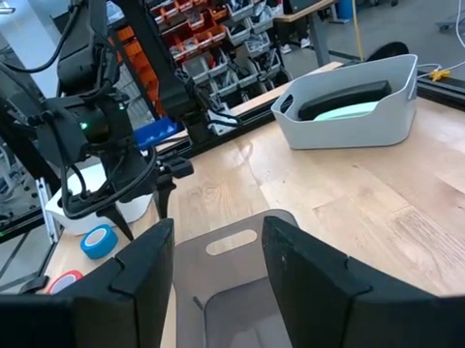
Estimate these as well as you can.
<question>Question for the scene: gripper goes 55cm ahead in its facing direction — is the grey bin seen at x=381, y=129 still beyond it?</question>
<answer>no</answer>
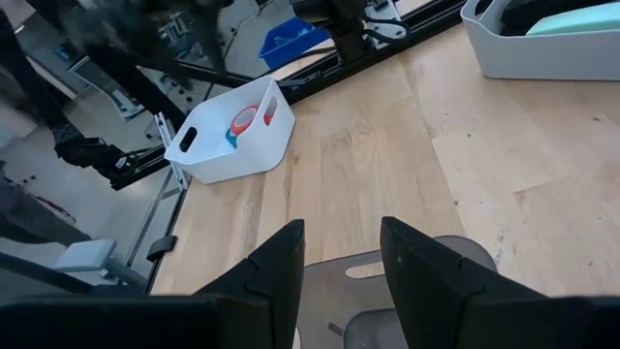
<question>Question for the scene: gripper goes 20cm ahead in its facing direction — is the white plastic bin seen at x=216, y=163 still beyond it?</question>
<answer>yes</answer>
